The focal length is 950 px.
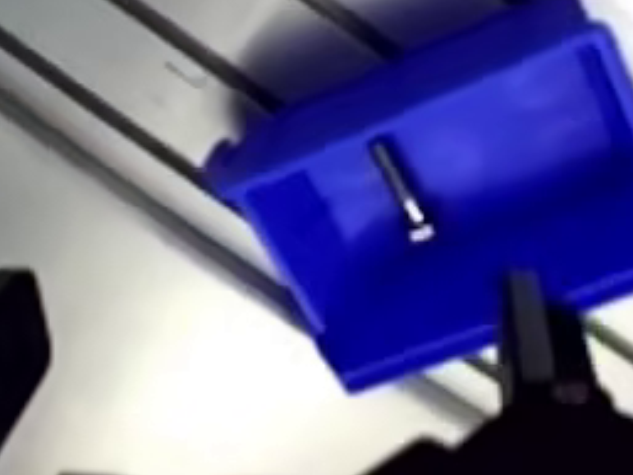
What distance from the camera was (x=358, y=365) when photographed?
1.255 feet

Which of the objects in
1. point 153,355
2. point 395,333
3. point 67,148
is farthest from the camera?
point 153,355

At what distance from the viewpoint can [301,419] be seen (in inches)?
18.56

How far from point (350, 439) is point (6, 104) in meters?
0.23

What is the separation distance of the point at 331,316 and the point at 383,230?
0.149ft

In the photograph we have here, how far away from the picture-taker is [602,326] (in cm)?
44.0

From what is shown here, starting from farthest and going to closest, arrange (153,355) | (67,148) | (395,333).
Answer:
(153,355) → (67,148) → (395,333)

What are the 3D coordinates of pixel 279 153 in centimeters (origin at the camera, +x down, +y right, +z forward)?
(-3.1, -1.4, 34.7)

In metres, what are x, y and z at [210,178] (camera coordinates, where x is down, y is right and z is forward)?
(-0.023, -0.041, 0.363)

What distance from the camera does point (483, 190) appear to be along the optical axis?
406 mm

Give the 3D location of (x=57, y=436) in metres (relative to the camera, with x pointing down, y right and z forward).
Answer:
(0.110, -0.144, 0.503)

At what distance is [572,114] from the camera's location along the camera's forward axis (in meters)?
0.38

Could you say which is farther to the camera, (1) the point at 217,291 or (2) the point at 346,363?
(1) the point at 217,291

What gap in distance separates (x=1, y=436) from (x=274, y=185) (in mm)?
247

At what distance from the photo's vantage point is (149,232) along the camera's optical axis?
431mm

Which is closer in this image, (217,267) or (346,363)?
(346,363)

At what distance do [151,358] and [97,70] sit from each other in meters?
0.15

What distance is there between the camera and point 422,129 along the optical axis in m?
0.40

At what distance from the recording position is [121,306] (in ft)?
1.49

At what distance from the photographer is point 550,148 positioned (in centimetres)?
39.3

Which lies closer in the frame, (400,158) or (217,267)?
(400,158)

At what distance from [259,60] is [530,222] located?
5.31 inches

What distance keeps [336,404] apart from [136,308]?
108 millimetres
